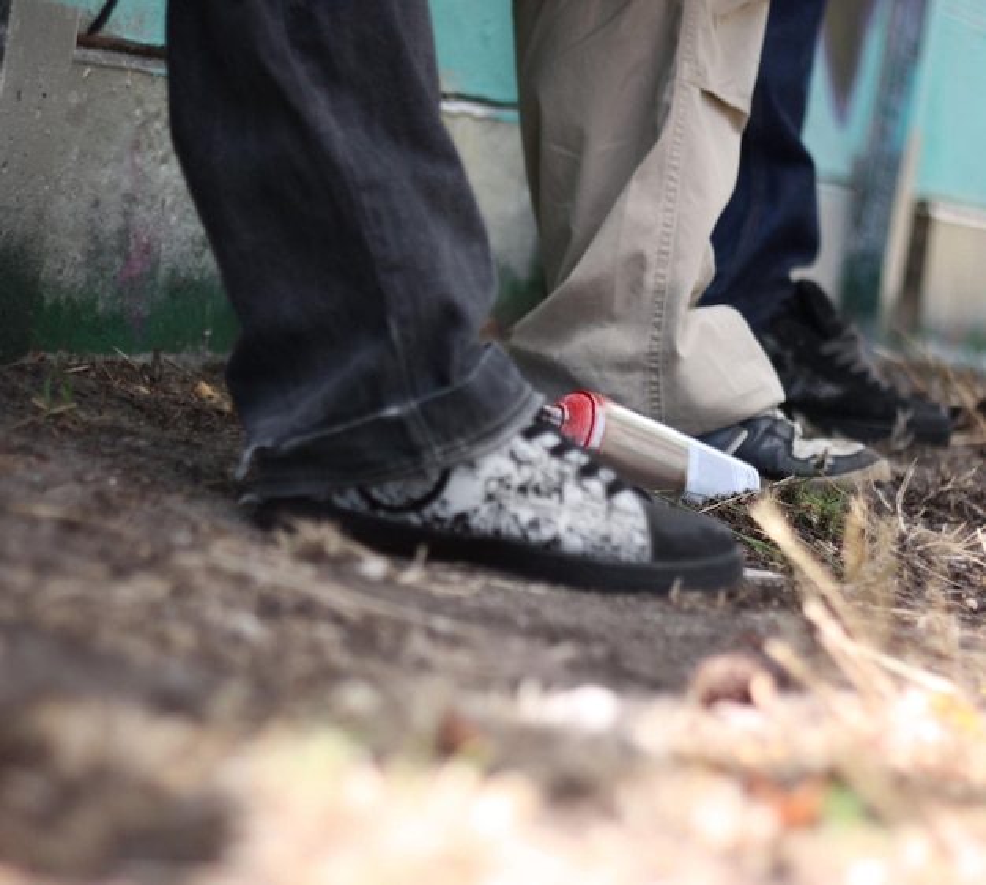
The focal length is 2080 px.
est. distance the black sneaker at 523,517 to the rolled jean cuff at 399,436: 0.09 metres.
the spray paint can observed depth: 1.52 metres.
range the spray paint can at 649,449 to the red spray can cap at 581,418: 0.06 metres.
